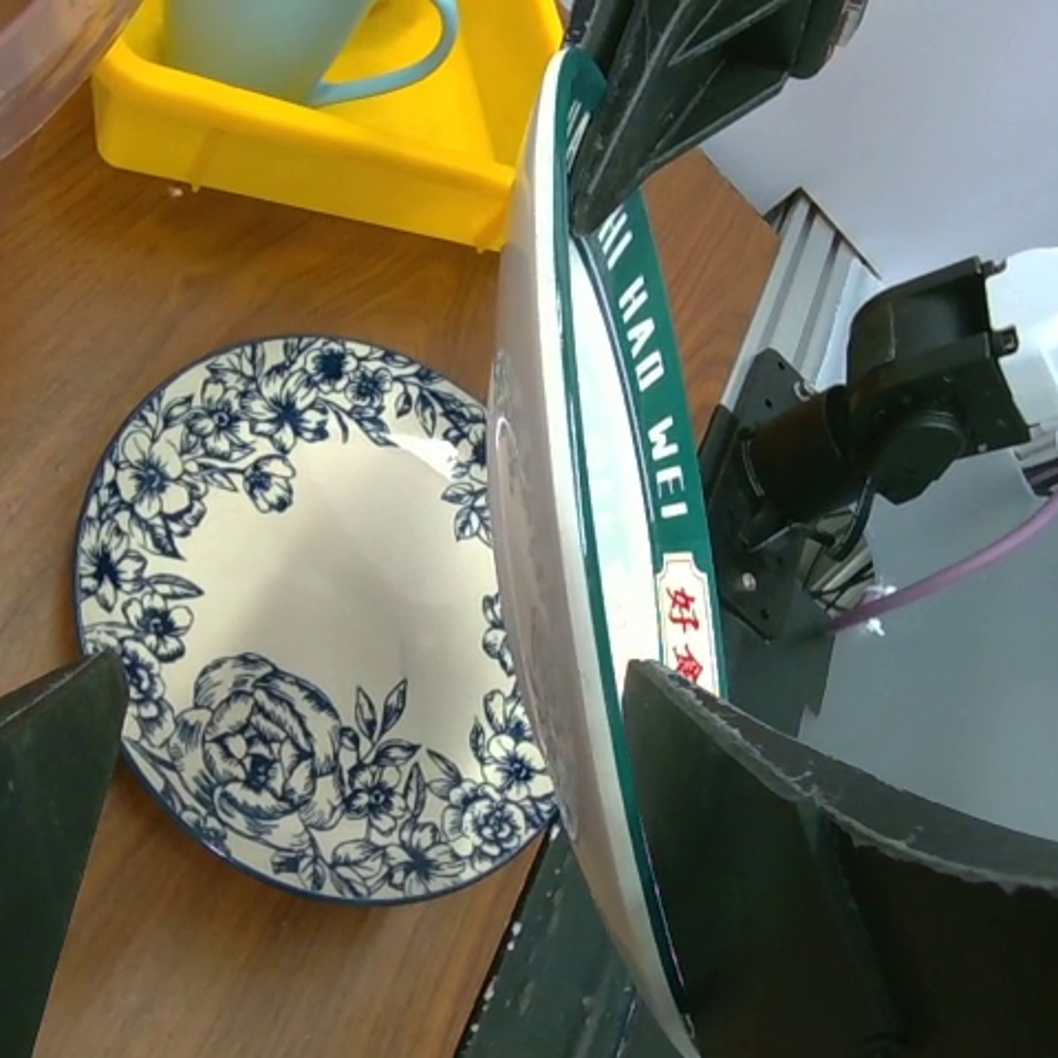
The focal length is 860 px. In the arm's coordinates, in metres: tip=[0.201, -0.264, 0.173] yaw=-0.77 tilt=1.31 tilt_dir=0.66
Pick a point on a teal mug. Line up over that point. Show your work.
Teal mug: at (263, 45)
Spot straight below the gripper: (171, 786)
Gap right in the image: about -0.005 m (measured in the arm's xy plane; from this camera angle, the point appears right of the landing spot)
Gap up in the image: about 0.286 m
Image right, in the arm's axes = (cos(yaw), sin(yaw)) = (cos(-0.77), sin(-0.77)) = (0.718, -0.696)
Image up, in the arm's axes = (-sin(yaw), cos(yaw)) = (0.696, 0.718)
Move = gap right * image right + gap up * image up = -0.005 * (0.718, -0.696) + 0.286 * (0.696, 0.718) = (0.195, 0.209) m
Target = tip + move = (0.201, -0.264) + (0.195, 0.209) = (0.396, -0.055) m
Distance to move = sqrt(0.195^2 + 0.209^2) = 0.286 m
Lined up before moving (within 0.02 m)? 0.286 >= 0.02, so no
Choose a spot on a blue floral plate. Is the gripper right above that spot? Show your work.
Blue floral plate: at (287, 574)
Spot straight below the gripper: (171, 786)
Gap right in the image: about 0.037 m
Gap up in the image: about 0.081 m
Image right, in the arm's axes = (cos(yaw), sin(yaw)) = (cos(-0.77), sin(-0.77)) = (0.718, -0.696)
Image up, in the arm's axes = (-sin(yaw), cos(yaw)) = (0.696, 0.718)
Move = gap right * image right + gap up * image up = 0.037 * (0.718, -0.696) + 0.081 * (0.696, 0.718) = (0.083, 0.032) m
Target = tip + move = (0.201, -0.264) + (0.083, 0.032) = (0.284, -0.232) m
Distance to move = sqrt(0.083^2 + 0.032^2) = 0.089 m
Lined up (within 0.02 m)? 0.089 >= 0.02, so no
